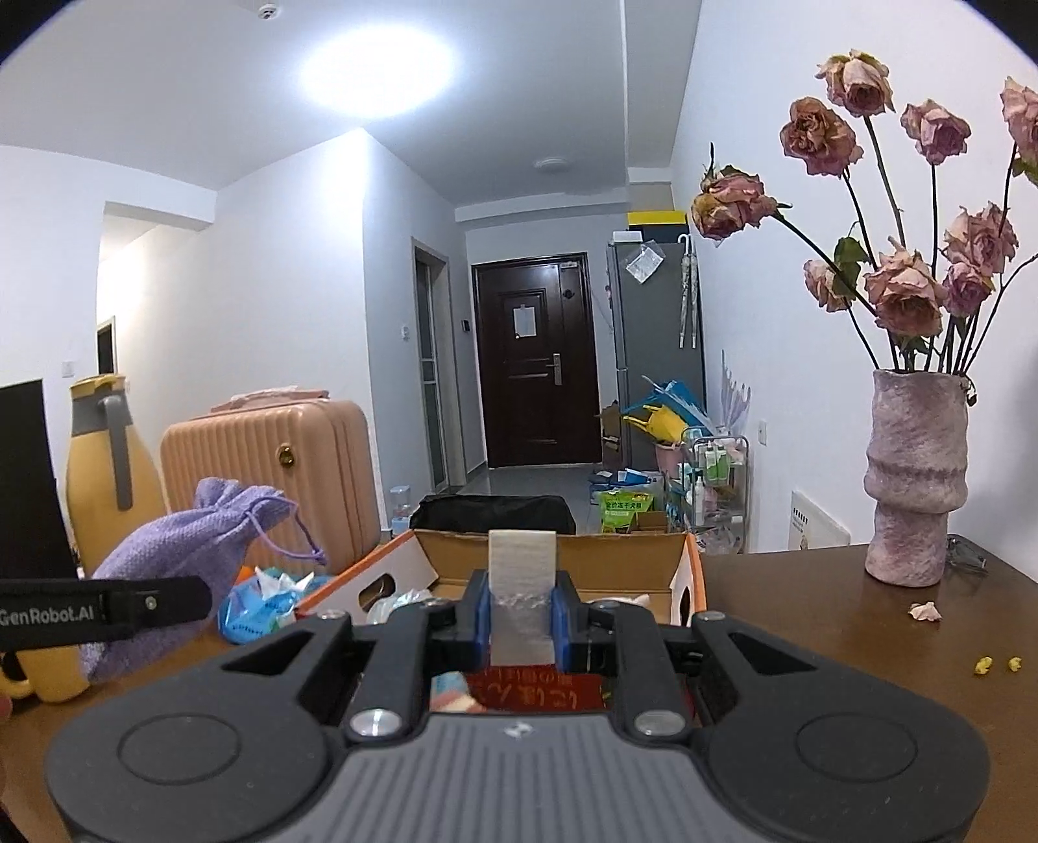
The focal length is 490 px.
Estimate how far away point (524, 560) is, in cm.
12.8
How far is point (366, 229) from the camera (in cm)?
267.1
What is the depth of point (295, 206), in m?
2.643
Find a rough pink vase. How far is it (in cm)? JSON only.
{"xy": [915, 480], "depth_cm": 38.5}
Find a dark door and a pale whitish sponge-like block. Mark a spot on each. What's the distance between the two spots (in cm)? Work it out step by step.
Dark door: at (536, 364), depth ≈ 484.4 cm
Pale whitish sponge-like block: at (523, 594), depth ≈ 12.6 cm
Difference in the image plane ≈ 110.0 cm
Depth difference = 484.4 − 12.6 = 471.8 cm
Total distance = √(difference in the image plane² + depth difference²) = √(110.0² + 471.8²) = 484.5 cm
